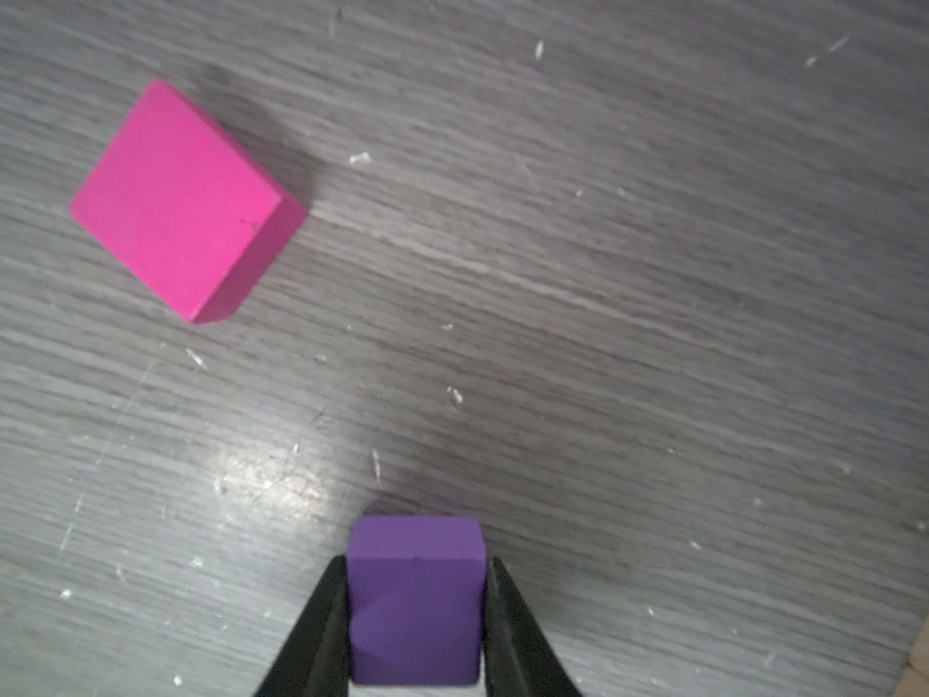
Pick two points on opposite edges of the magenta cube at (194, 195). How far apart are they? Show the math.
True size: about 3.0 cm
Endpoints: (128, 268), (239, 147)
Size in pixels = sqrt((239 - 128)^2 + (268 - 147)^2) = 164 px
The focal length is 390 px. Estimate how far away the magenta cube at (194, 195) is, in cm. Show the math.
Depth = focal length * true size / size in pixels = 390 * 3.0 / 164 = 7.1 cm
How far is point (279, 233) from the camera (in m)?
0.078
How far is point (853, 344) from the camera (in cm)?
8.5
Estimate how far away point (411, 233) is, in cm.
8.5
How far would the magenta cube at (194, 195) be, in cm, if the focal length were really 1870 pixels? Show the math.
Depth = focal length * true size / size in pixels = 1870 * 3.0 / 164 = 34.2 cm
